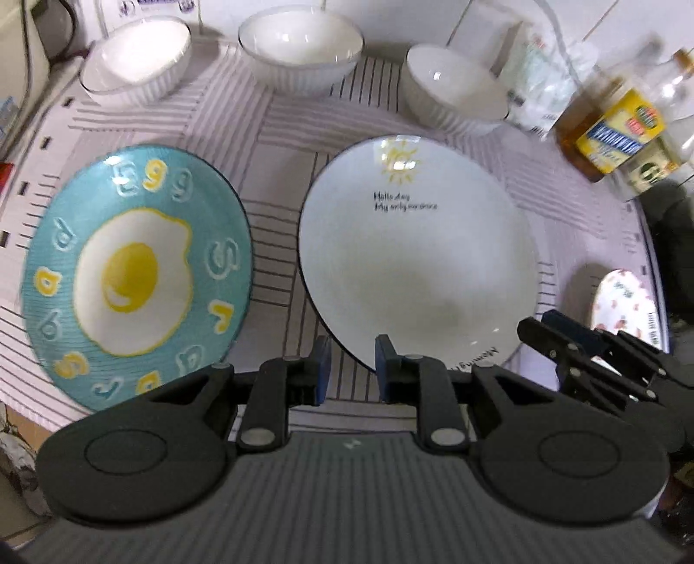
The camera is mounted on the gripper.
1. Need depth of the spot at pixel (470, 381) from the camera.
~91 millimeters
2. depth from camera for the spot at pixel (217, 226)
~195 millimeters
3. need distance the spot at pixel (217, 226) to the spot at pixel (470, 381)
~174 millimeters
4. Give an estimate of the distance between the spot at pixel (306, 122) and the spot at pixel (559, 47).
~298 millimeters
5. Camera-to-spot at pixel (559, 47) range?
~235 millimeters
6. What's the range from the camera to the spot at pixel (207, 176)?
~195 millimeters
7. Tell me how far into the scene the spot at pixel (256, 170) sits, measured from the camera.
~237 millimeters
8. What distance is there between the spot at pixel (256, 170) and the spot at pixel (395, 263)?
~129 millimeters
